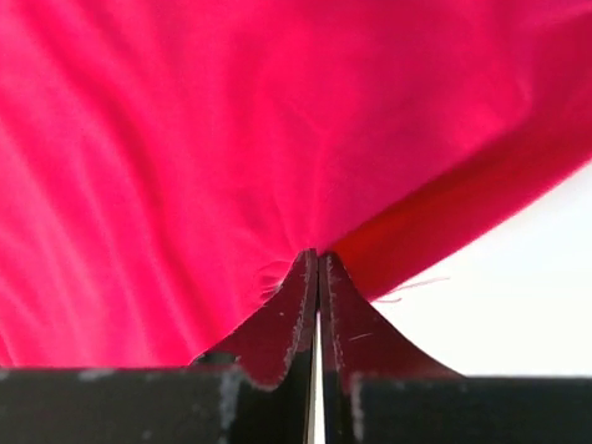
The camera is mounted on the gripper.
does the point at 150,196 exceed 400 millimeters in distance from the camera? no
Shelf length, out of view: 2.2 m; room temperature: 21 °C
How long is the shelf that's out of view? 2.2 m
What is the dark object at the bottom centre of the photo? It is the gripper, with its two fingers meeting near the middle.
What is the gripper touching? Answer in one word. Fabric
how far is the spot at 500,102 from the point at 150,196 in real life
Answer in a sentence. My estimate is 138 millimeters.
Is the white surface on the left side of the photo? No, it's on the right.
